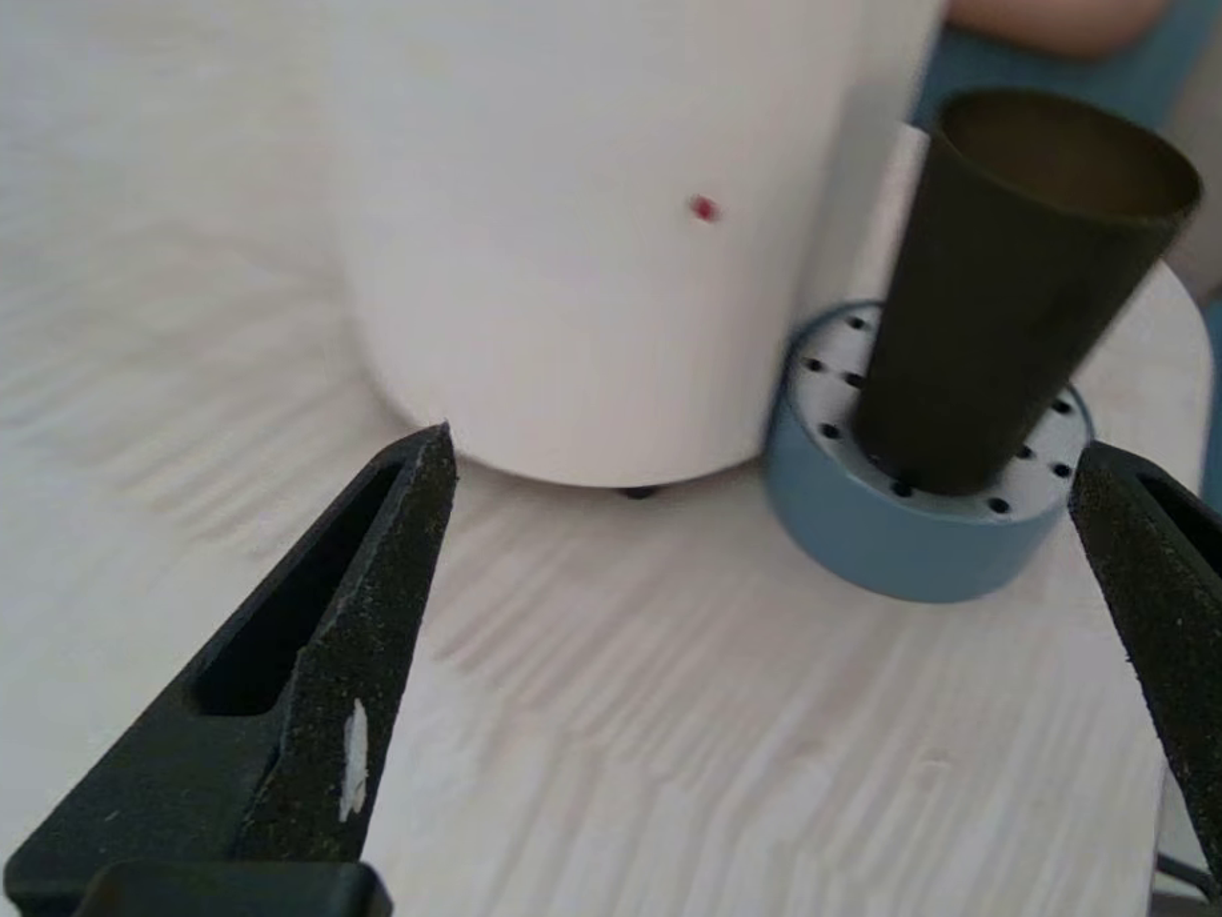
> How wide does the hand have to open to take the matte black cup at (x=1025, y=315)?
64 mm
